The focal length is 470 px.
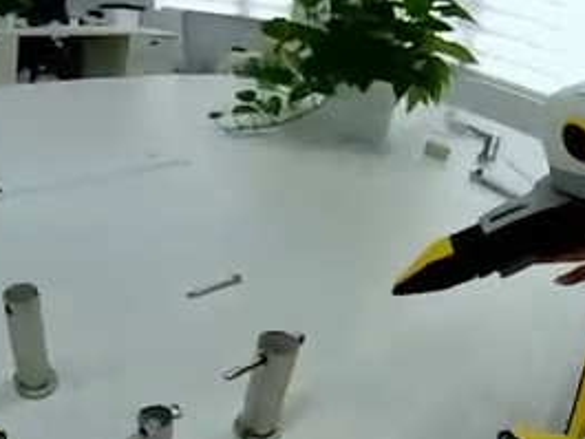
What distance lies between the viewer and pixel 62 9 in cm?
313.5

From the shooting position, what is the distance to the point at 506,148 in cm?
125.9

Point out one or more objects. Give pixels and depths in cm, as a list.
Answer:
- potted plant (358, 49): 80.2 cm
- loose cotter pin (215, 287): 35.8 cm

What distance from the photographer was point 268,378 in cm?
21.4

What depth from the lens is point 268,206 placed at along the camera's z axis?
0.53 meters

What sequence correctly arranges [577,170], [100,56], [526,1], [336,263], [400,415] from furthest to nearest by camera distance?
[100,56]
[526,1]
[336,263]
[400,415]
[577,170]

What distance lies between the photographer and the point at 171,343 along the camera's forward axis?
291 mm

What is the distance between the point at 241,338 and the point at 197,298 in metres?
0.05

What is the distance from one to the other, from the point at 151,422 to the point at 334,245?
32.9 cm

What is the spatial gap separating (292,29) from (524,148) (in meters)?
0.93

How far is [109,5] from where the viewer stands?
3.44 m

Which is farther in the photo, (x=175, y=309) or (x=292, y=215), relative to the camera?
(x=292, y=215)

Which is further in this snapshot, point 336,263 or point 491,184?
point 491,184

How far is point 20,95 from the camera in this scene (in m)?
0.82

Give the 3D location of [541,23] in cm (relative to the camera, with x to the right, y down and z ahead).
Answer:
(128.9, -99.2, 198.0)

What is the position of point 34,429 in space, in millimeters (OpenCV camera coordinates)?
(-133, 111, 199)

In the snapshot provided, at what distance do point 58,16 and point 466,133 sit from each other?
3.25m

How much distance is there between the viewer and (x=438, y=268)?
0.28 metres
